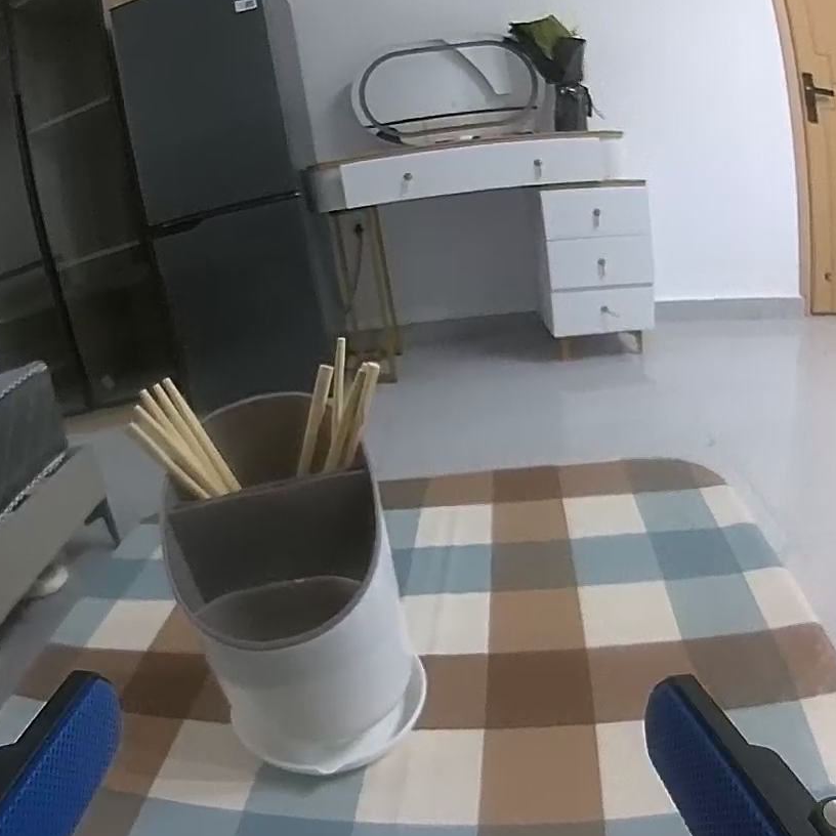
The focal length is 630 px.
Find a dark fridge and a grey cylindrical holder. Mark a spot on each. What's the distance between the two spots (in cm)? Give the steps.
Dark fridge: at (207, 54), depth ≈ 144.9 cm
Grey cylindrical holder: at (281, 572), depth ≈ 32.5 cm
Gap across the image ≈ 139.6 cm
Depth gap = 144.9 - 32.5 = 112.4 cm
Straight-line distance = √(gap across the image² + depth gap²) = √(139.6² + 112.4²) = 179.2 cm
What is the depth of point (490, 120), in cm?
192.7
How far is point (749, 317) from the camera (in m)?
2.199
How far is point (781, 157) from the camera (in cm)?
189.0
